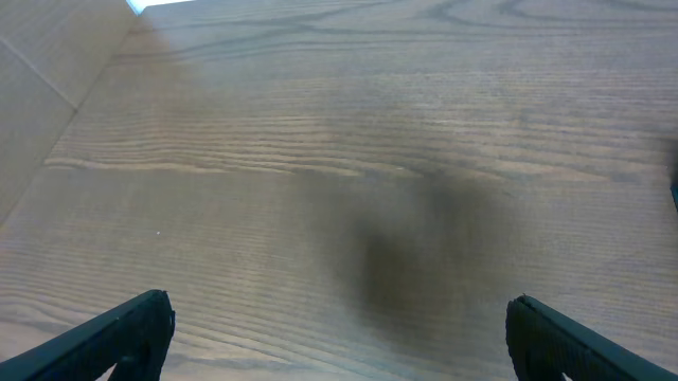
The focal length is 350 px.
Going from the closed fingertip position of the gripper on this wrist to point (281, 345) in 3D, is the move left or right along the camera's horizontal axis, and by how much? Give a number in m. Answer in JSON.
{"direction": "left", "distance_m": 0.050}

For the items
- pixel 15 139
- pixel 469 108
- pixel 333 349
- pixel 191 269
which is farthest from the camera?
pixel 15 139

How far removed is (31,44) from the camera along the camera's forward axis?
0.46m

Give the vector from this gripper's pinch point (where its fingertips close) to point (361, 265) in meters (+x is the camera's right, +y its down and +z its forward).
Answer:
(0.019, 0.033, 0.213)

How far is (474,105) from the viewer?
36.7 cm

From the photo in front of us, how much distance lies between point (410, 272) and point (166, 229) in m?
0.26

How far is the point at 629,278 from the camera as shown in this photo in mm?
259

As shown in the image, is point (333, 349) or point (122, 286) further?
point (122, 286)

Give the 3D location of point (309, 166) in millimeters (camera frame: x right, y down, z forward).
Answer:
(-34, -26, 373)

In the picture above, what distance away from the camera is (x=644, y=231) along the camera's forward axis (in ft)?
0.90

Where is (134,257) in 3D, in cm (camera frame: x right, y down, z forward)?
(-22.2, 7.1, 36.5)

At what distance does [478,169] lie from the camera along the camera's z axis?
0.33 meters

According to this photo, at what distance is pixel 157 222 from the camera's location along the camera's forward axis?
15.03 inches

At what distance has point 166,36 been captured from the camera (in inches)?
22.28

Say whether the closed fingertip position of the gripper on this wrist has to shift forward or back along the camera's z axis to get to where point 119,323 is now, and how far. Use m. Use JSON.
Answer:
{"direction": "back", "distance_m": 0.021}

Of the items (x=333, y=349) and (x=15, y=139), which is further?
(x=15, y=139)

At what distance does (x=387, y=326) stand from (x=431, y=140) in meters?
0.19

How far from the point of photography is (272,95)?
44.0 cm

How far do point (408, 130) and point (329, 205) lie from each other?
4.62 inches

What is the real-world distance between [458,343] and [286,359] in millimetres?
139

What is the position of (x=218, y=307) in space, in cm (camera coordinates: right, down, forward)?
(-11.4, 10.8, 31.8)

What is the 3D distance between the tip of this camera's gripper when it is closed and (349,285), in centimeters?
21.3

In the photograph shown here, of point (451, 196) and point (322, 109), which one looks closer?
point (451, 196)

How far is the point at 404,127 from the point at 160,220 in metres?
0.29

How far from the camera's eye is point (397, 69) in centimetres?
41.6

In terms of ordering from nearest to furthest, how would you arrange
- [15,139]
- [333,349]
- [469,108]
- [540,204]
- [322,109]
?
[333,349] < [540,204] < [469,108] < [322,109] < [15,139]

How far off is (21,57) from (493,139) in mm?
602
